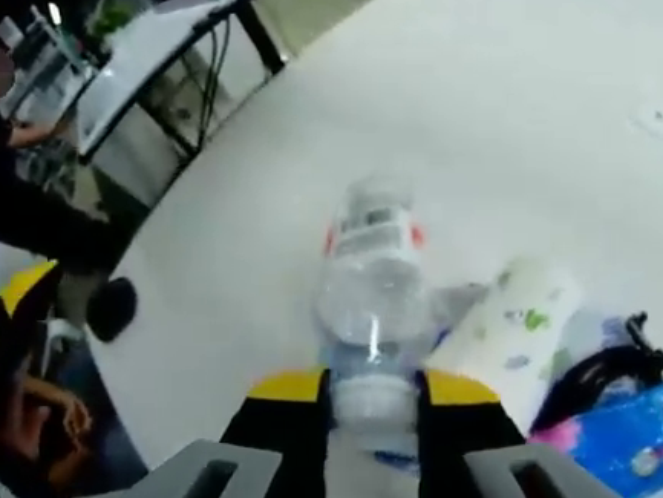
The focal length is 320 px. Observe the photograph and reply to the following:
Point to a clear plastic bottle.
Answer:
(377, 291)

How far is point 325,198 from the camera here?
0.951ft

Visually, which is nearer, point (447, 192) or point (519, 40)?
point (447, 192)

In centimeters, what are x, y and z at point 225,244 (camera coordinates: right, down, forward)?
(-10.6, -0.4, 31.3)

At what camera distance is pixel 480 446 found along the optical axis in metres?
0.063

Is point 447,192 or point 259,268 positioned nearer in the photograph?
point 447,192

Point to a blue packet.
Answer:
(637, 437)

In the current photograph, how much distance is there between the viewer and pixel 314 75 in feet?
1.262

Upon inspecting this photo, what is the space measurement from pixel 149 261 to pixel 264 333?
200 mm

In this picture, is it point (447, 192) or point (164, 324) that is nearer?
point (447, 192)

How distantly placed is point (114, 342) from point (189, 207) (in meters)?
0.197

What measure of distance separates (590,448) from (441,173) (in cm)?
23.4

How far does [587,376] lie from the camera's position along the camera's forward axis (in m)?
0.137

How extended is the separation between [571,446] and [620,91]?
349 mm

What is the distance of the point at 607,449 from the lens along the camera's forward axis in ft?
0.339

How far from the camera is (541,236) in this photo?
20.4 cm

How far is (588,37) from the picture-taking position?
25.5cm

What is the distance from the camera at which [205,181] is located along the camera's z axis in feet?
1.216

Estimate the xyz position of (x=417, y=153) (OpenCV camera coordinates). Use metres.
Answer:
(0.076, -0.085, 0.274)

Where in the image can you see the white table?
[599, 85]

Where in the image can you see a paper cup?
(515, 328)
